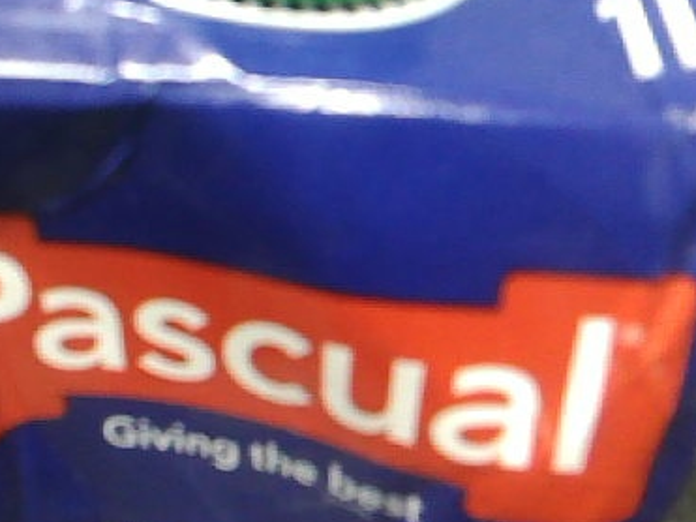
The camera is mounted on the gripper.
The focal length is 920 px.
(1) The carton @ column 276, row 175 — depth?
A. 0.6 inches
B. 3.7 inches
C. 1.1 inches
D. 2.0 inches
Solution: D
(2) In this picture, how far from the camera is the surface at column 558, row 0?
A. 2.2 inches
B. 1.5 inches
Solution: A
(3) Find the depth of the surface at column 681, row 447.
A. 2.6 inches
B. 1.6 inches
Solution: A
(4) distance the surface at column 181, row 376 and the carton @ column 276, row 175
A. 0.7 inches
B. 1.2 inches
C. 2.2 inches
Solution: A
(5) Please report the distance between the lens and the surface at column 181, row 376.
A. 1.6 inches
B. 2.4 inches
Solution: B
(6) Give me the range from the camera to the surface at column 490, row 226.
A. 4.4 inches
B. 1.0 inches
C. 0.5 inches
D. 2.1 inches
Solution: D
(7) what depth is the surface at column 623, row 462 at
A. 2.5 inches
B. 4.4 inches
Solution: A
